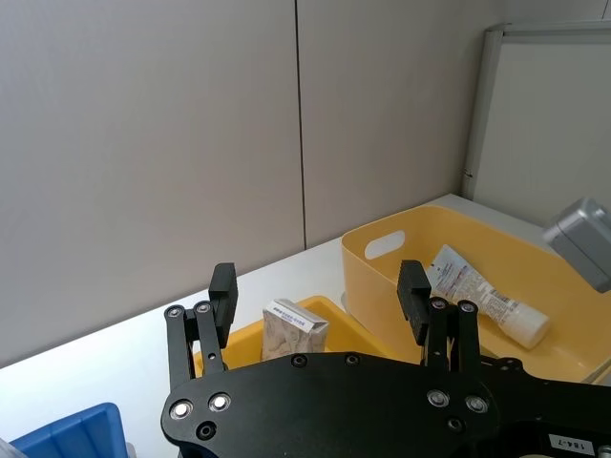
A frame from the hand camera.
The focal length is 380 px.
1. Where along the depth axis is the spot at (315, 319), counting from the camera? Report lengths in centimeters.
37.4 centimetres
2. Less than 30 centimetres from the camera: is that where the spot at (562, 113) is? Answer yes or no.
no
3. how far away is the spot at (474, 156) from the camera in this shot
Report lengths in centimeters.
87.0 centimetres
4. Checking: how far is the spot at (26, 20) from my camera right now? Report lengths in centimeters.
34.6 centimetres
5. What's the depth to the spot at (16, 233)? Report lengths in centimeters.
40.9 centimetres
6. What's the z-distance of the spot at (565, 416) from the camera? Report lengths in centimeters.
11.9 centimetres
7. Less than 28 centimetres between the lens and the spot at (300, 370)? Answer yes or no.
yes
